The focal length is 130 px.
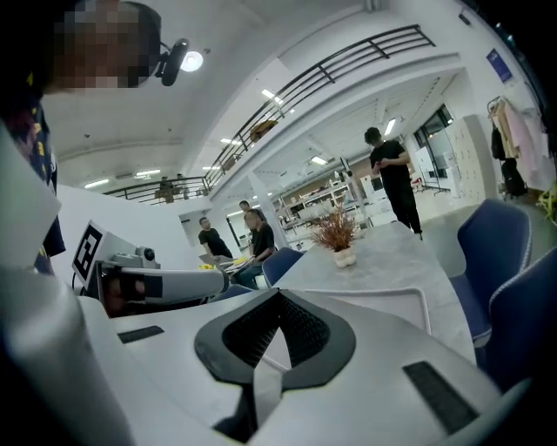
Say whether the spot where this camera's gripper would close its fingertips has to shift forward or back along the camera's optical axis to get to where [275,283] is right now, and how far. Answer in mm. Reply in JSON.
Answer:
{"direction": "forward", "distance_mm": 572}

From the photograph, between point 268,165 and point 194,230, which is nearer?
point 268,165

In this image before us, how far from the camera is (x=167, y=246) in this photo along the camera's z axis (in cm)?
210.1

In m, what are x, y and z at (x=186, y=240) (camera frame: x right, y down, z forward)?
(-2.065, 0.333, 2.553)

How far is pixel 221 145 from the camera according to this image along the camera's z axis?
473.2 centimetres

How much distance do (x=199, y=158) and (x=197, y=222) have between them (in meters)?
2.86

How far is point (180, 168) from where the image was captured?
5.02 metres

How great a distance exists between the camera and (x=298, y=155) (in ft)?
12.25

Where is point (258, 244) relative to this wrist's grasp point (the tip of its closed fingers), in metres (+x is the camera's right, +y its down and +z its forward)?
(-0.305, 0.208, 1.722)

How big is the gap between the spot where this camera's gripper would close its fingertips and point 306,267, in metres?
0.65

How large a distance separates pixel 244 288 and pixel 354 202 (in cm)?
251.4

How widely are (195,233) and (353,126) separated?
6.36 metres

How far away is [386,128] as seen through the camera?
291.6 centimetres

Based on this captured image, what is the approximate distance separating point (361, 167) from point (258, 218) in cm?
530.5

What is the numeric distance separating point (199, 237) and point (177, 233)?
2.184 ft

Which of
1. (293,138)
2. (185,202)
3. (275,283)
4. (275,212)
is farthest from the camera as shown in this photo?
(185,202)

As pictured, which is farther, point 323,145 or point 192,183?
point 192,183

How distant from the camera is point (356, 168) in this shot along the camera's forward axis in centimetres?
496.4

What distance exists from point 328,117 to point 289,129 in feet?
2.70

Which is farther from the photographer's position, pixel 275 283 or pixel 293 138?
pixel 293 138

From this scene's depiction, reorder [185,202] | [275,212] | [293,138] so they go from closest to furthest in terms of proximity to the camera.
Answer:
[293,138] < [275,212] < [185,202]

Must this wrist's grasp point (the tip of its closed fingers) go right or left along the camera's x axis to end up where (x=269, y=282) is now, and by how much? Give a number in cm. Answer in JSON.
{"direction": "left", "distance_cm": 5.6}

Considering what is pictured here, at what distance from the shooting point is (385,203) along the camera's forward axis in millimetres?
3945

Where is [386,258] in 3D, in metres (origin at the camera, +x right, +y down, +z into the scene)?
(0.438, 0.133, 0.448)

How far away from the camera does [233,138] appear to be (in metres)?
3.42

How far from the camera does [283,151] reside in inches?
114.64

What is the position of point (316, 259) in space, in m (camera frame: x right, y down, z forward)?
(0.217, 0.201, 0.766)
